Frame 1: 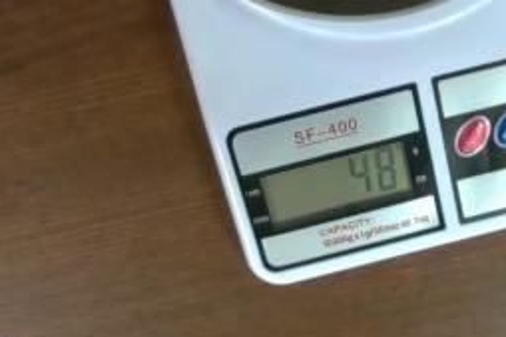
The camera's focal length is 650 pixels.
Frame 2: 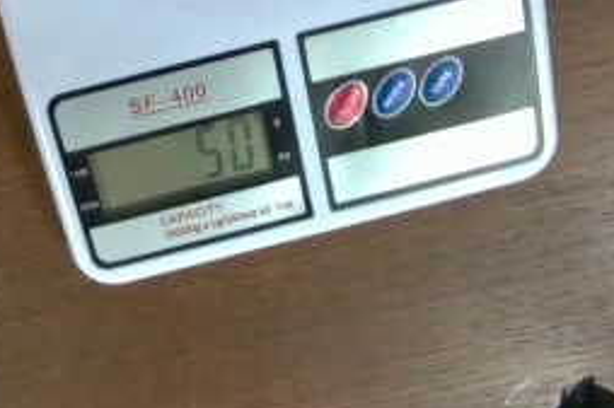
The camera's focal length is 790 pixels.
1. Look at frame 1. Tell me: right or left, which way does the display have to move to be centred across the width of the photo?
left
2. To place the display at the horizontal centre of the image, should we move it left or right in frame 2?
right
